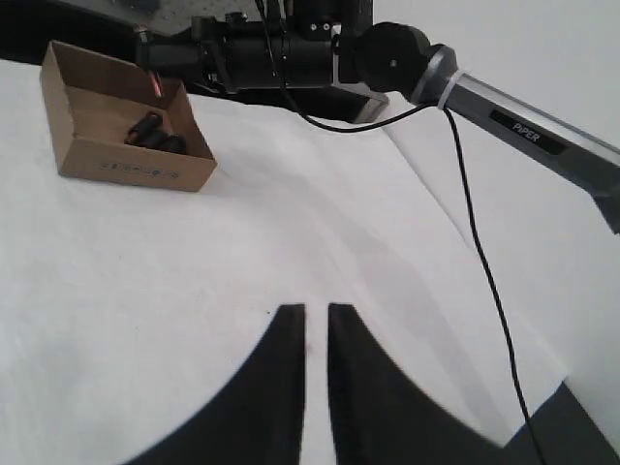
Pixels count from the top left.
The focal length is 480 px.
Input: dist the point at (460, 121) to the point at (542, 247)?
Options: 27.8 centimeters | 14.2 centimeters | 54.5 centimeters
Output: 27.8 centimeters
Input: Quick one: the point at (20, 249) nearer the lens than the point at (395, 417)?
Options: No | Yes
Output: No
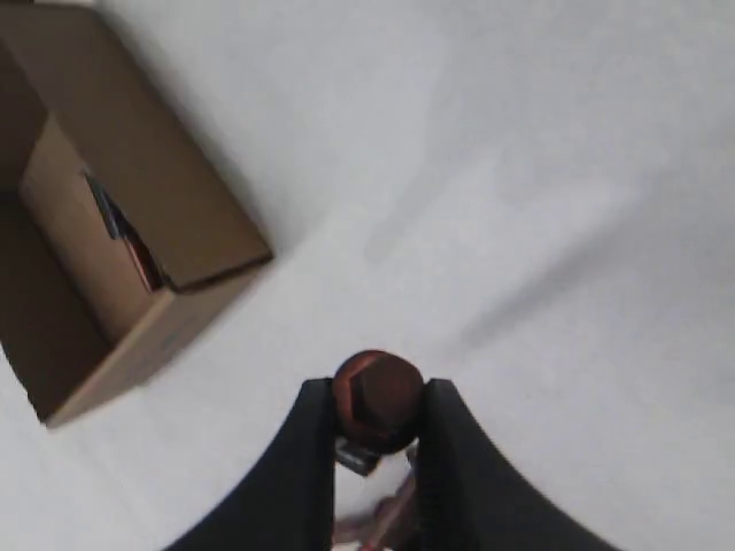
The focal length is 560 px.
Input: dist the point at (383, 375) to the point at (402, 305)?
Options: 4.2 centimeters | 6.9 centimeters | 11.2 centimeters
Output: 11.2 centimeters
Input: Quick one: the point at (455, 318) nearer the lens than the point at (604, 156)?
Options: No | Yes
Output: No
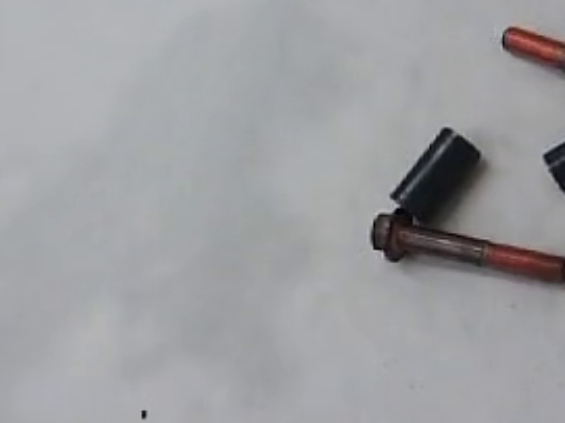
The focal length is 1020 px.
Input: dist the point at (313, 13) to the point at (478, 23)?
Options: 16.1 centimeters | 4.0 centimeters | 8.1 centimeters
Output: 8.1 centimeters
Input: Quick one: the point at (359, 415) nearer the lens than the point at (313, 13)?
Options: Yes | No
Output: Yes
